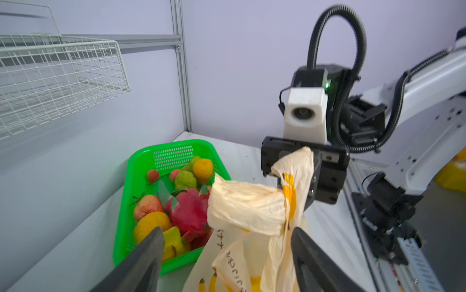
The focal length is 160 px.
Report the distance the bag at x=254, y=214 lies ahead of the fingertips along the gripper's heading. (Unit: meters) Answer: roughly 0.032 meters
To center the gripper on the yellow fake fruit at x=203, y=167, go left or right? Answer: left
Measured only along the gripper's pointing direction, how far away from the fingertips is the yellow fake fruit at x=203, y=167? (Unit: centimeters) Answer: roughly 35.9 centimeters
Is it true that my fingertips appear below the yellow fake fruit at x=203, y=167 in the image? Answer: yes
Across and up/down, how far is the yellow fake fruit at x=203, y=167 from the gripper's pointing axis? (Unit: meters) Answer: left by 0.074 meters / down by 0.198 meters
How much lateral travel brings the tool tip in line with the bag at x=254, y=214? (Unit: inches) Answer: right by 0.9 inches
